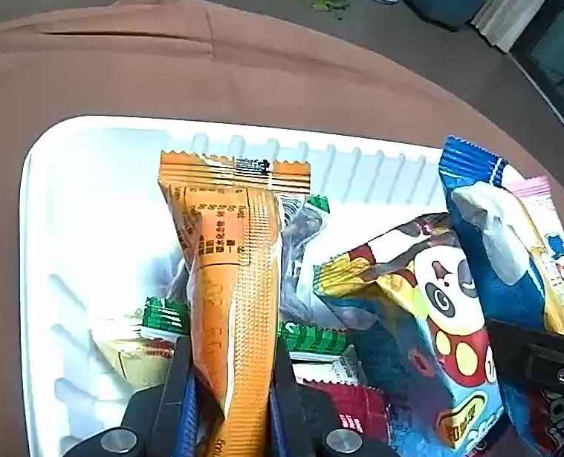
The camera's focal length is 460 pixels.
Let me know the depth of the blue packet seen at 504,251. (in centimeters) 14.9 cm
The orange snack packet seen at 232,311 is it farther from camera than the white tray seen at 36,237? Nope
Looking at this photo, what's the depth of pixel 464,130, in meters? 0.354 m
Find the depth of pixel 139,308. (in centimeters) 15.2 cm
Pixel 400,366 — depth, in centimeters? 13.6 cm
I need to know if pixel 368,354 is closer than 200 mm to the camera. Yep
